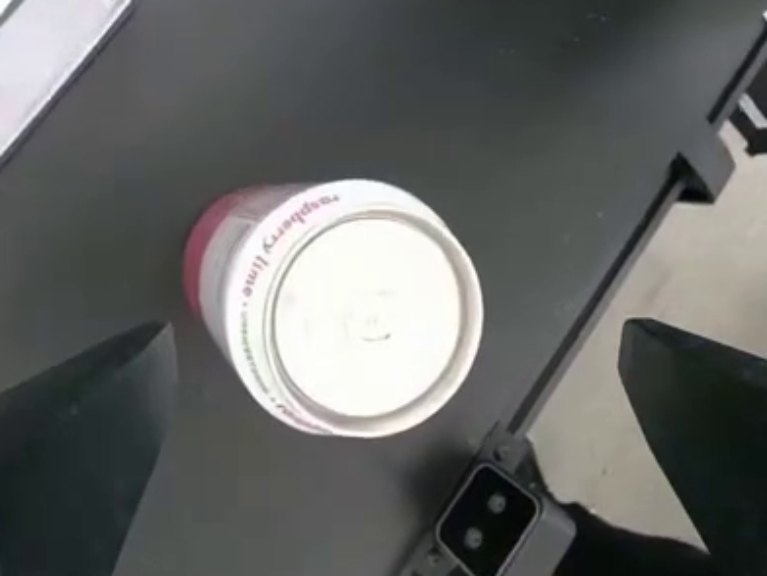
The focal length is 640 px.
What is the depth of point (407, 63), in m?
0.27
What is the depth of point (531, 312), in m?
0.30
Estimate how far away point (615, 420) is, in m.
1.44
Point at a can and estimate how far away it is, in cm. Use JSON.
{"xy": [329, 273], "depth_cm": 14.2}
